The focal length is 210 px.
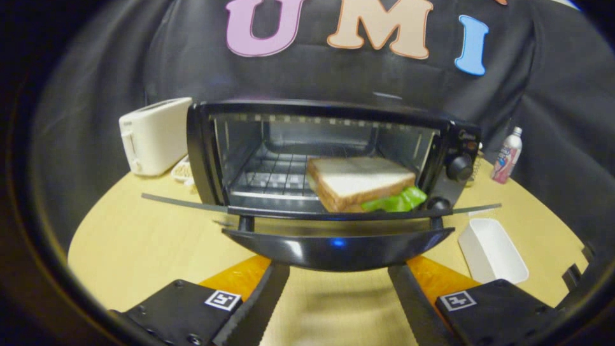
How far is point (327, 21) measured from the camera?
45.7 centimetres

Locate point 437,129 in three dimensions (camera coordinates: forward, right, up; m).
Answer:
(0.180, 0.131, 0.052)

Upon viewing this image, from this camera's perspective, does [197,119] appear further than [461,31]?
No

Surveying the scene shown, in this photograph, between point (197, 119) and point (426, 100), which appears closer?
point (197, 119)

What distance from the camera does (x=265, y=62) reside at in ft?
1.783

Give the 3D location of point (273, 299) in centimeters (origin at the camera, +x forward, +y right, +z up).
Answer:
(9.9, -2.4, -8.3)

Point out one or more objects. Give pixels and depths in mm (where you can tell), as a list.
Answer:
- control knobs (461,167): 185 mm
- counter (125,242)
- white toaster (155,135)
- toaster oven (328,153)
- sandwich (359,182): 213 mm
- small bottle (507,156): 365 mm

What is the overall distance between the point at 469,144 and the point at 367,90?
482 mm

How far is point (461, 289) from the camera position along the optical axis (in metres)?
0.063

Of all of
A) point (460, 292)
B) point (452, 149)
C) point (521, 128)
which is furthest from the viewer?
point (521, 128)

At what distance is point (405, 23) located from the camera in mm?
438

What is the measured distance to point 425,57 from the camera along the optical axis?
501 mm

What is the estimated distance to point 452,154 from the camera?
0.621 feet

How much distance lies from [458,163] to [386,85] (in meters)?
0.497

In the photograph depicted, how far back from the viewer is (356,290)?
194 millimetres

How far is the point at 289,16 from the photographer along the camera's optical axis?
45.3 centimetres

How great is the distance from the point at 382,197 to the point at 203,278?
9.41 inches

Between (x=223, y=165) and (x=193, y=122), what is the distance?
6.6cm
